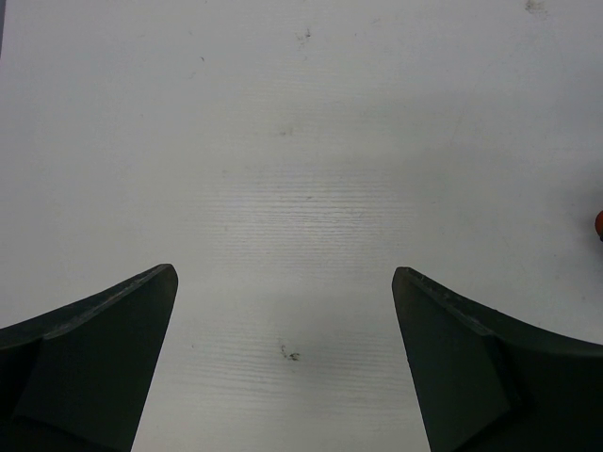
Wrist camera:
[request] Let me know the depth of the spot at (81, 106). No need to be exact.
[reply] 33 cm.
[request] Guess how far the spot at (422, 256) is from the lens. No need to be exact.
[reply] 29 cm.
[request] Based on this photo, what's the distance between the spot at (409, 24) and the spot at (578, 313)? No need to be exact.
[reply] 27 cm.
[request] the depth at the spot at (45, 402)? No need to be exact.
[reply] 7 cm.
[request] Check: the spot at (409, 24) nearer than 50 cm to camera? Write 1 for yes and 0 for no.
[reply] 1
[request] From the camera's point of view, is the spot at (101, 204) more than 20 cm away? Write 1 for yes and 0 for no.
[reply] 1
